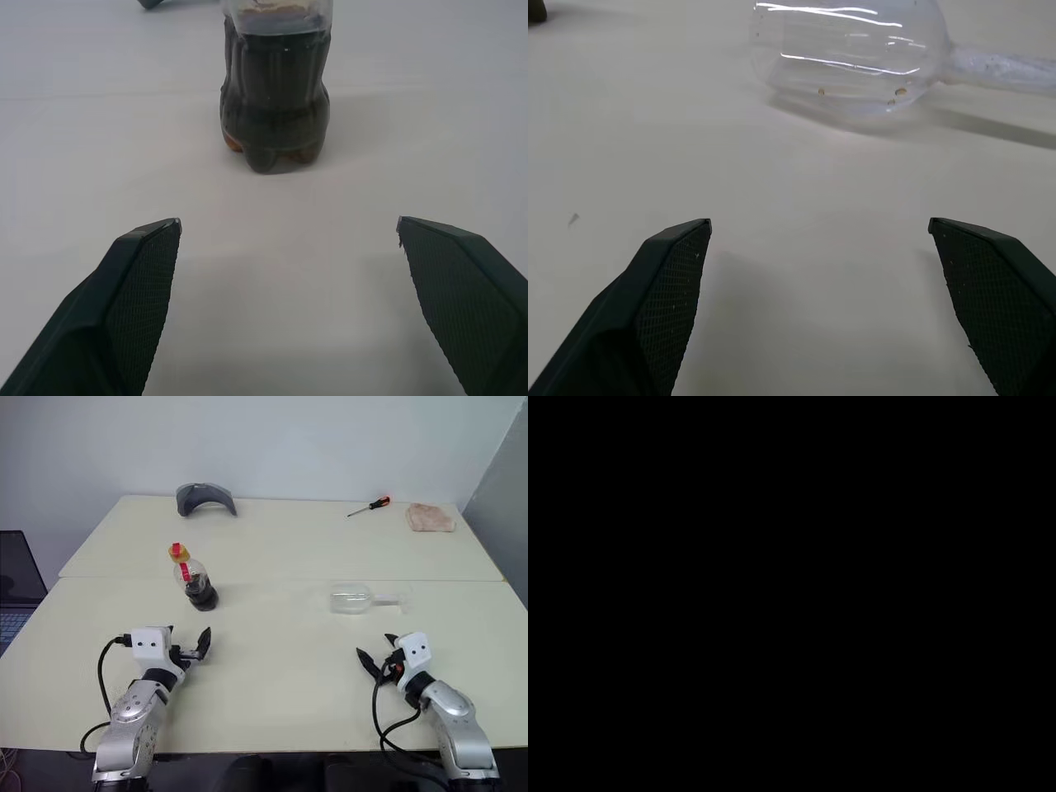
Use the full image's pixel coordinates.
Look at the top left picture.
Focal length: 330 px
**camera to the surface at 460,269 distance pls**
about 7.2 centimeters

**Tell me the distance from the viewpoint to the surface at 286,159.**
about 19.1 centimeters

**Camera-to-dark drink seen at 275,99 range?**
about 15.4 centimeters

**How much more remote from the camera is the surface at 318,131 than the surface at 289,309?**
about 4.9 centimeters

